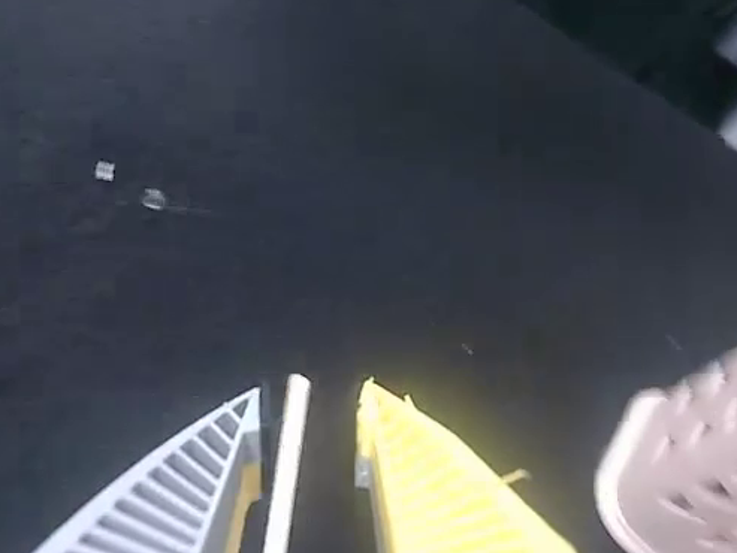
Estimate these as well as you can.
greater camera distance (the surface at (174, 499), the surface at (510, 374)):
The surface at (510, 374).
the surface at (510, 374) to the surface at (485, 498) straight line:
6.7 inches.
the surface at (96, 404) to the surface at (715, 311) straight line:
10.8 inches.
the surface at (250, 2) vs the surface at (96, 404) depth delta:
4.4 inches.
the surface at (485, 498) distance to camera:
3.9 inches.
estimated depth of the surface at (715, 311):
12.8 inches.
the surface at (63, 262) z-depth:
8.6 inches.
